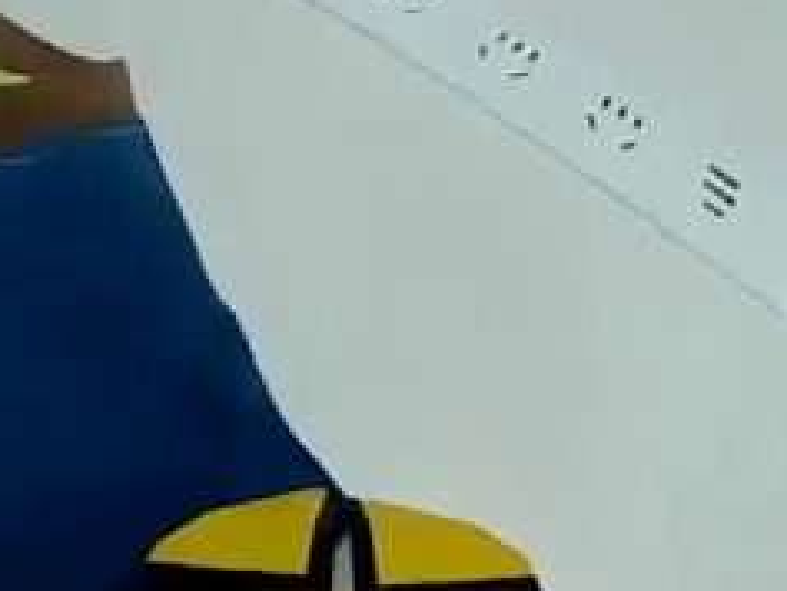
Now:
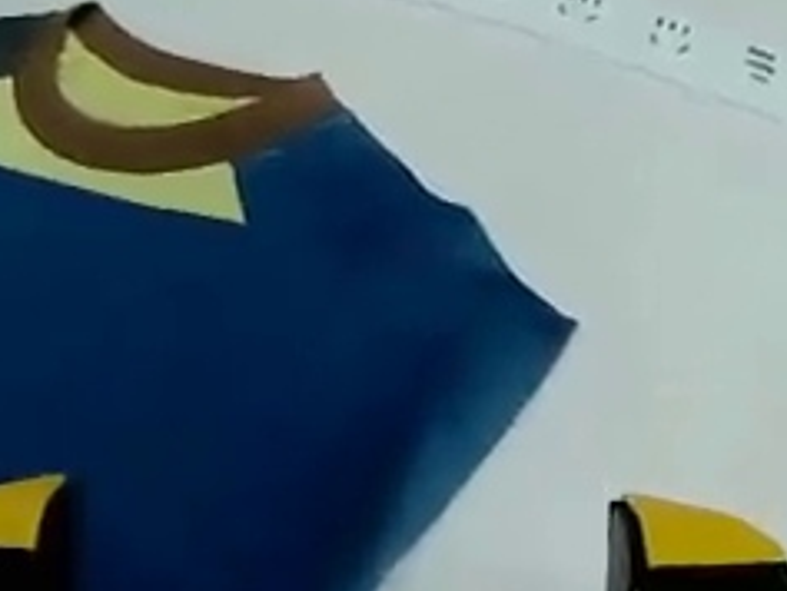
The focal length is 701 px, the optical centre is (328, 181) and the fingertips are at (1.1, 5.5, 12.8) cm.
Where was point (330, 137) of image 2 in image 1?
[103, 154]
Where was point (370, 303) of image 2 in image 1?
[67, 413]
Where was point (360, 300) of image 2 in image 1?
[55, 404]
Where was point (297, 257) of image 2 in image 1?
[2, 312]
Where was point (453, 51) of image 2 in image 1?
[320, 71]
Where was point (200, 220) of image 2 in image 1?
out of view
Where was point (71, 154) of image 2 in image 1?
out of view
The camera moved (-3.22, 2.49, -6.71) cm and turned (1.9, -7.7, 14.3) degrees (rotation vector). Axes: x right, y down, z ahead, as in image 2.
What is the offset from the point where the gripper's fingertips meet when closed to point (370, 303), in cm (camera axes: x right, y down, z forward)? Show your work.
Match in image 1: (67, 413)
Lens distortion: too large to triangulate
Estimated depth ~ 18.9 cm
Right of the camera = (x - centre x) * depth / focal length = (370 - 328) * 18.9 / 701 = 1.1 cm
Down from the camera = (y - centre y) * depth / focal length = (303 - 181) * 18.9 / 701 = 3.3 cm
Offset = (right, down, depth) - fingertips = (1.1, 3.3, 18.9) - (1.1, 5.5, 12.8) = (0.0, -2.2, 6.1) cm
Between the fingers? no
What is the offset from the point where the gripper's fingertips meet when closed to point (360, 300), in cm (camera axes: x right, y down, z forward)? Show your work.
Match in image 1: (55, 404)
Lens distortion: too large to triangulate
Estimated depth ~ 19.0 cm
Right of the camera = (x - centre x) * depth / focal length = (360 - 328) * 19.0 / 701 = 0.9 cm
Down from the camera = (y - centre y) * depth / focal length = (300 - 181) * 19.0 / 701 = 3.2 cm
Offset = (right, down, depth) - fingertips = (0.9, 3.2, 19.0) - (1.1, 5.5, 12.8) = (-0.2, -2.3, 6.2) cm
Between the fingers? no
